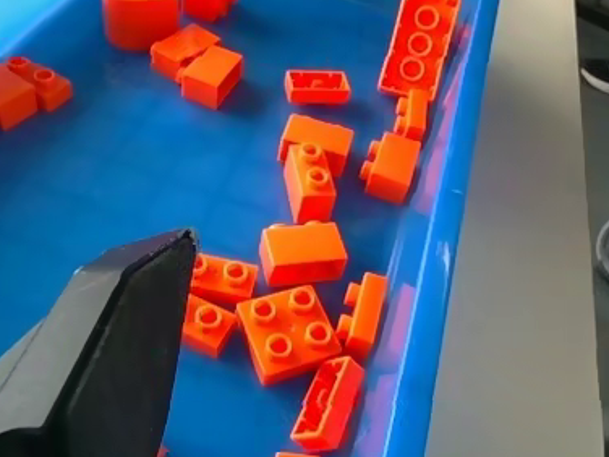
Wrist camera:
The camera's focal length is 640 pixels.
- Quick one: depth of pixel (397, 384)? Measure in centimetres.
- 17.1 cm.
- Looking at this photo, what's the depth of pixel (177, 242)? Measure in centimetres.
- 9.2 cm.
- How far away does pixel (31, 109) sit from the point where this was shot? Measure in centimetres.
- 27.6 cm.
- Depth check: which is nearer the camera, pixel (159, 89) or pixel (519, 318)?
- Pixel (519, 318).
